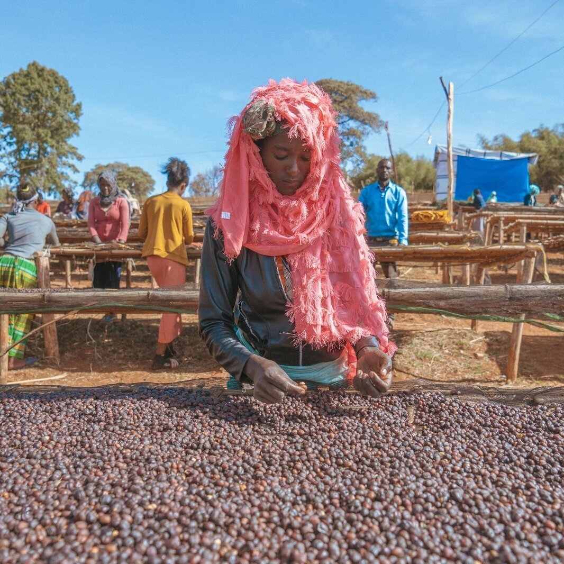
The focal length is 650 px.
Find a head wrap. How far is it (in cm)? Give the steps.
Position in the image: (302, 220)
Edges: (255, 90), (348, 342)
Span in the image = √((348 − 255)² + (342 − 90)²) = 269 px
Actual span ≈ 78.7 cm
Distance = focal length × actual span ÷ span in the image = 650 × 78.7 ÷ 269 = 190.2 cm
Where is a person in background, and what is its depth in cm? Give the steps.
Position in the image: (169, 251)
Edges: (165, 367), (172, 158)
Span in the image = √((172 − 165)² + (367 − 158)²) = 209 px
Actual span ≈ 139.3 cm
Distance = focal length × actual span ÷ span in the image = 650 × 139.3 ÷ 209 = 433.2 cm
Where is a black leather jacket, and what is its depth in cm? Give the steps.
Position in the image: (248, 310)
Edges: (201, 259), (302, 364)
Span in the image = √((302 − 201)² + (364 − 259)²) = 146 px
Actual span ≈ 43.0 cm
Distance = focal length × actual span ÷ span in the image = 650 × 43.0 ÷ 146 = 191.4 cm
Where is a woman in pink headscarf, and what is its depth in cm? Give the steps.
Position in the image: (291, 257)
Edges: (271, 81), (302, 392)
Span in the image = √((302 − 271)² + (392 − 81)²) = 313 px
Actual span ≈ 91.6 cm
Distance = focal length × actual span ÷ span in the image = 650 × 91.6 ÷ 313 = 190.2 cm
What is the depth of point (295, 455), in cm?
158.4
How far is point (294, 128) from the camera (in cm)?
178.7
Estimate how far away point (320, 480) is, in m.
1.499
